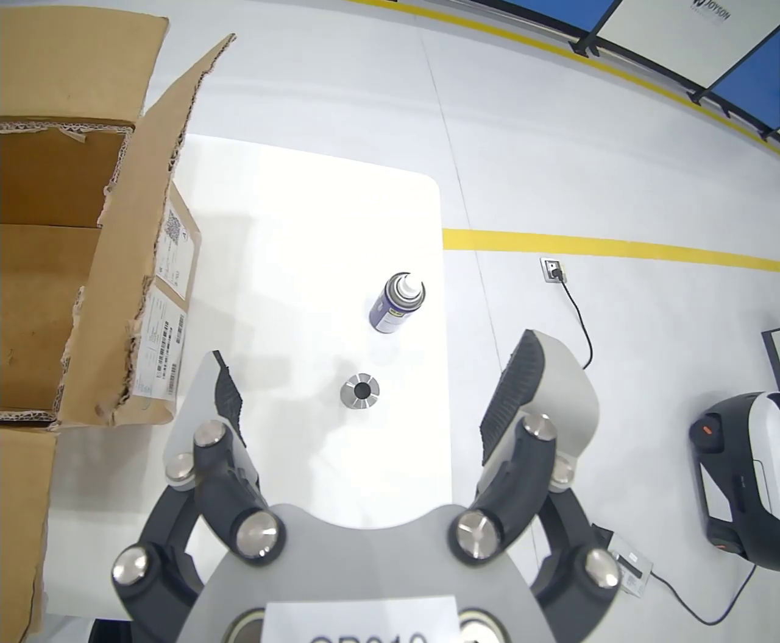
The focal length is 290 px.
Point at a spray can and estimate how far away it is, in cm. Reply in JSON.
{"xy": [397, 303], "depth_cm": 30.6}
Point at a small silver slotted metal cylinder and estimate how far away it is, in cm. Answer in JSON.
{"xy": [359, 393], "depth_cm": 31.7}
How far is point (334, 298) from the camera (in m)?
0.385
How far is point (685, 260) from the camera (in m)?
1.543
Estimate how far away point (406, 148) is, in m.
1.285
